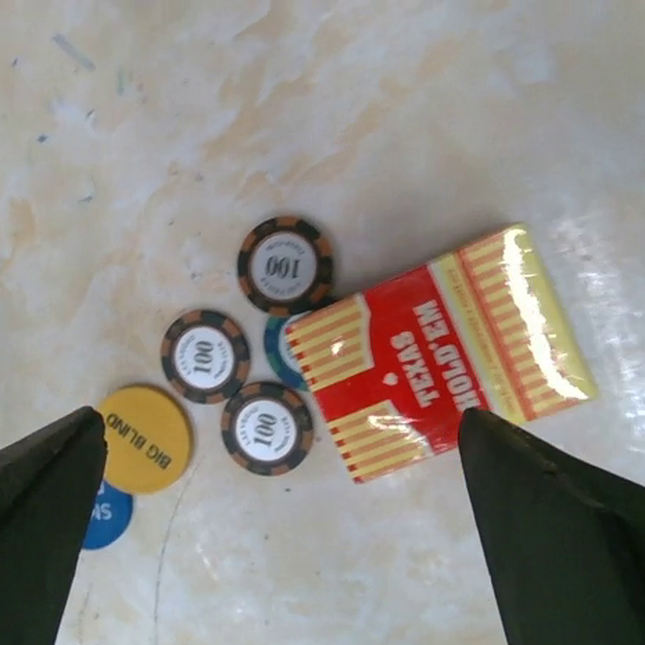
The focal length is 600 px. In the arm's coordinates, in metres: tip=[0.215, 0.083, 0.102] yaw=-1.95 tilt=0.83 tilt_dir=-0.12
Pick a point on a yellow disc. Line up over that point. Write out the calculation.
Yellow disc: at (147, 429)
Spot straight below the gripper: (344, 378)
Error right in the picture ≈ -0.090 m
Error up in the picture ≈ -0.028 m
Picture right, in the arm's axes = (cos(yaw), sin(yaw)) = (cos(-1.95), sin(-1.95)) = (-0.370, -0.929)
Picture up, in the arm's axes = (-sin(yaw), cos(yaw)) = (0.929, -0.370)
Move = error right × picture right + error up × picture up = -0.090 × (-0.370, -0.929) + (-0.028) × (0.929, -0.370) = (0.007, 0.094) m
Target = tip + move = (0.215, 0.083) + (0.007, 0.094) = (0.222, 0.177) m
Length of the move = √(0.007² + 0.094²) = 0.094 m
Already lined up (within 0.02 m)? 0.094 ≥ 0.02, so no
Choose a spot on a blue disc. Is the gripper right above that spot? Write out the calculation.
Blue disc: at (111, 516)
Spot straight below the gripper: (344, 378)
Error right in the picture ≈ -0.111 m
Error up in the picture ≈ -0.071 m
Picture right, in the arm's axes = (cos(yaw), sin(yaw)) = (cos(-1.95), sin(-1.95)) = (-0.370, -0.929)
Picture up, in the arm's axes = (-sin(yaw), cos(yaw)) = (0.929, -0.370)
Move = error right × picture right + error up × picture up = -0.111 × (-0.370, -0.929) + (-0.071) × (0.929, -0.370) = (-0.025, 0.129) m
Target = tip + move = (0.215, 0.083) + (-0.025, 0.129) = (0.190, 0.212) m
Length of the move = √((-0.025)² + 0.129²) = 0.131 m
Lined up (within 0.02 m)? 0.131 ≥ 0.02, so no
